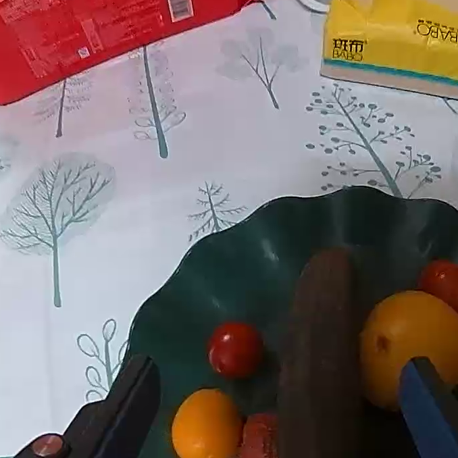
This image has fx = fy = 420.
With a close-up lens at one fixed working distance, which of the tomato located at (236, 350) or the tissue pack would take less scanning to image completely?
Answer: The tomato.
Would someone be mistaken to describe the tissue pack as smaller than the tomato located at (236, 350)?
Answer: Yes.
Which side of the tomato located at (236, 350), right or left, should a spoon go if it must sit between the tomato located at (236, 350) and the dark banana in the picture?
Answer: Right.
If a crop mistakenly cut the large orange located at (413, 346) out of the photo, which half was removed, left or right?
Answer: Right.
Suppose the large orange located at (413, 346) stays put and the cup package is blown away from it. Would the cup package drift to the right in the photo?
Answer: No.
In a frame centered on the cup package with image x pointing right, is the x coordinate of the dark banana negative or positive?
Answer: Positive.
